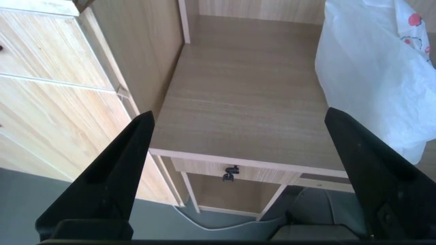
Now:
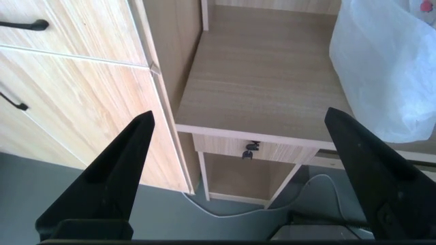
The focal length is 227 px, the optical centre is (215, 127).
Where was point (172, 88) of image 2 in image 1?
[147, 107]
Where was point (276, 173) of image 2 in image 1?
[265, 189]
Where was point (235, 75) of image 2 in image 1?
[215, 92]
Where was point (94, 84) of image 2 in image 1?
[62, 105]
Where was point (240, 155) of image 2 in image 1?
[221, 176]
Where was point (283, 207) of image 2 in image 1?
[276, 219]
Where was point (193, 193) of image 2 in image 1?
[183, 205]
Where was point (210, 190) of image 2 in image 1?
[199, 204]
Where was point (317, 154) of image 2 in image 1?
[301, 176]
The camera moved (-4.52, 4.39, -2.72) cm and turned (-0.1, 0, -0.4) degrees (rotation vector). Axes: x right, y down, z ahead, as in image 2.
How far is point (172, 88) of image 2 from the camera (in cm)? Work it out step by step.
Same point in image 1: (147, 107)
Lens distortion: small
With the camera's turn undone = (147, 107) rotated by (0.1, 0, 0.4) degrees = (147, 106)
Parallax in x = 147 - 172 = -25 px
Pixels from centre = 147 - 215 = -68 px
Depth = (focal length * move right - pixels from centre * move ahead) / parallax = (227 * (-4.52) - (-68) * (-2.72)) / (-25) = (-1026.04 - 184.96) / (-25) = -1211 / (-25) = 48.4 cm
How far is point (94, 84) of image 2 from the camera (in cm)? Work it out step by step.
Same point in image 1: (62, 105)
Lens distortion: small
With the camera's turn undone = (62, 105) rotated by (0.1, 0, 0.4) degrees = (62, 104)
Parallax in x = 62 - 94 = -32 px
Pixels from centre = 62 - 215 = -153 px
Depth = (focal length * move right - pixels from centre * move ahead) / parallax = (227 * (-4.52) - (-153) * (-2.72)) / (-32) = (-1026.04 - 416.16) / (-32) = -1442.2 / (-32) = 45.1 cm
